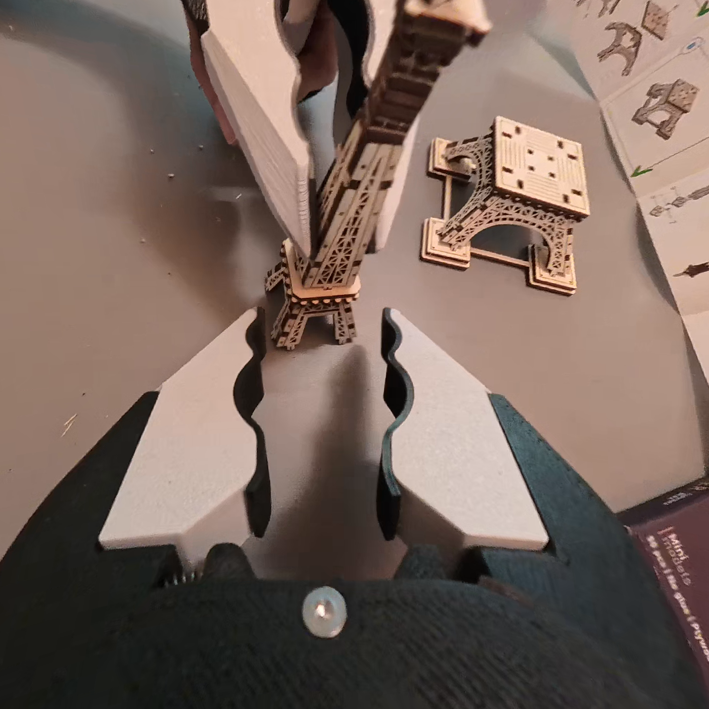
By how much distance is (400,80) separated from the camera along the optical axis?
72mm

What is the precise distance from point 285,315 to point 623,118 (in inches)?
10.75

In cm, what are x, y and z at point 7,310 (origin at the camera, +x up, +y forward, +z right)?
(1.8, 14.0, -13.8)

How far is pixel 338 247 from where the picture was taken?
116mm

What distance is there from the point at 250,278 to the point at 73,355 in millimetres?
78

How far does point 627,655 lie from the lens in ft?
0.176

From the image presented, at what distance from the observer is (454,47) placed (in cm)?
6.6

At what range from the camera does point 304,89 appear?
17.2 centimetres

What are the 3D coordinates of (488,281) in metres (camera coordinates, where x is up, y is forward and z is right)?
(0.038, 0.204, 0.068)

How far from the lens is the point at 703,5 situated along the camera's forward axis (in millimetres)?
238

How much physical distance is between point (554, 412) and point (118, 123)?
0.840 ft

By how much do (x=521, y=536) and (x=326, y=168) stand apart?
0.198 metres

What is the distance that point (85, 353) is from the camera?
5.62 inches

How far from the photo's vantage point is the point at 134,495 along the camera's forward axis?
2.58 inches

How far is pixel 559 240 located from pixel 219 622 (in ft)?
0.686

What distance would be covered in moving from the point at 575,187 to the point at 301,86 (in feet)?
0.447

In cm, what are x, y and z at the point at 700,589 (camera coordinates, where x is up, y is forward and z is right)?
(-8.4, 15.2, 12.3)

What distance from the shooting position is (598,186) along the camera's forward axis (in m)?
0.251
